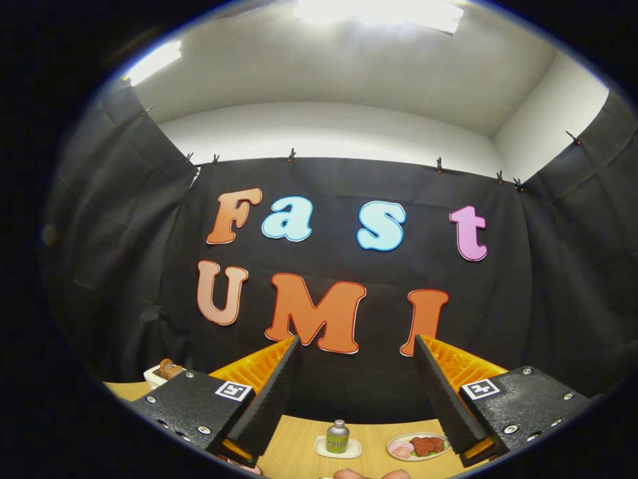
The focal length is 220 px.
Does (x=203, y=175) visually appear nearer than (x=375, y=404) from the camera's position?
No

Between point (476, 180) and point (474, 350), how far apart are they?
90.3 centimetres

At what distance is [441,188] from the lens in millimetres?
847

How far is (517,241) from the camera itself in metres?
0.648

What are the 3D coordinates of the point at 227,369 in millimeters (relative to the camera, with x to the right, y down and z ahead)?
(-55, 80, 92)

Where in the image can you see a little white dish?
(353,450)

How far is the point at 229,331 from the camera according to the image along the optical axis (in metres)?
0.776

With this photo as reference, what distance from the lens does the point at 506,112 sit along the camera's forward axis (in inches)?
43.21

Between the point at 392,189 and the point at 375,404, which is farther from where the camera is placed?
the point at 392,189

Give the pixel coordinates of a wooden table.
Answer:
(291, 446)

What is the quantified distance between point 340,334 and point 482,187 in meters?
0.998

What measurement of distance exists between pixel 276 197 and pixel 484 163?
1.728 meters

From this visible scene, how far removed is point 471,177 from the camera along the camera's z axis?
845 mm

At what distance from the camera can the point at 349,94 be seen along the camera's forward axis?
1.669 m

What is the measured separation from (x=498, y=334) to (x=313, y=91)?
255.4cm

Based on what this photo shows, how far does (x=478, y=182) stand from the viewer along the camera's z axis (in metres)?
0.826

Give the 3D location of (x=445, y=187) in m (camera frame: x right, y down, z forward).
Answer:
(0.563, -0.280, 0.845)

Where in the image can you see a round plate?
(419,446)

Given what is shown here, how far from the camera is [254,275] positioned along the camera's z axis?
0.838 m
